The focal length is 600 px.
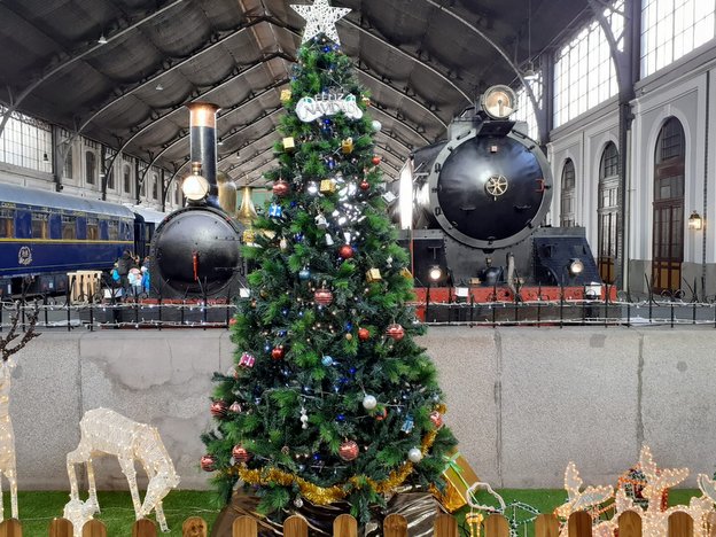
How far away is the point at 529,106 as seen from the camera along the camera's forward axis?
2693cm

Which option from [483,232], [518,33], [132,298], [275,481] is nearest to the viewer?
[275,481]

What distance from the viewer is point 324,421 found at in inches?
129

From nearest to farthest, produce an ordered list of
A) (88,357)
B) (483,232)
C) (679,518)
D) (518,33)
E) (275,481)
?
(679,518) → (275,481) → (88,357) → (483,232) → (518,33)

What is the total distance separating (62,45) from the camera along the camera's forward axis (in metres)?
20.4

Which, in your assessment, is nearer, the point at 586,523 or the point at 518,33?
the point at 586,523

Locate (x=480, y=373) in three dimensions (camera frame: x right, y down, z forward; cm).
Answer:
(105, 91, 519)

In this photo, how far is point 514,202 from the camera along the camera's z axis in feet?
21.5

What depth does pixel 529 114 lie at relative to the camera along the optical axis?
2726cm

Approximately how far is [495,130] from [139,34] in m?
19.8

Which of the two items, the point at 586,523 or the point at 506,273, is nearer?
the point at 586,523

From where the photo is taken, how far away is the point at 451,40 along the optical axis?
852 inches

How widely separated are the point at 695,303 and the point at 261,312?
3939 millimetres

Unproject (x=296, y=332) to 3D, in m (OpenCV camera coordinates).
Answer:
(-0.34, 0.36, 3.35)

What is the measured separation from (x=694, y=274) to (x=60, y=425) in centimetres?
1387

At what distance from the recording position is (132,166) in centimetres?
3699

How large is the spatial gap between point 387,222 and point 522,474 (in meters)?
2.94

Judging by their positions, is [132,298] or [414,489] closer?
[414,489]

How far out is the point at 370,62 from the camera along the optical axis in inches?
1102

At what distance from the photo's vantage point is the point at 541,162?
6.69 m

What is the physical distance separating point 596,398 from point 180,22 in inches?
888

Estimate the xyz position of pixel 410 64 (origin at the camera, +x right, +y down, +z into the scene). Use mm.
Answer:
(2233, -8728, 25741)

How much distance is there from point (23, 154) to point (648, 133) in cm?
2324
